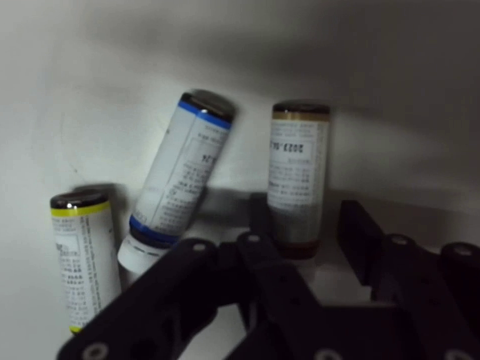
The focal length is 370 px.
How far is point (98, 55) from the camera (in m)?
0.160
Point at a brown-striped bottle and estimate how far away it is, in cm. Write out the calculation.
Position in the image: (298, 167)
Endpoints: (268, 177), (325, 181)
Apparent size = sqrt((325 - 268)^2 + (181 - 177)^2) = 57 px
Physical size: about 2.4 cm
Distance from the camera = focal length * physical size / apparent size = 370 * 2.4 / 57 = 15.6 cm
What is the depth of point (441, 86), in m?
0.161
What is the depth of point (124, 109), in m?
0.164
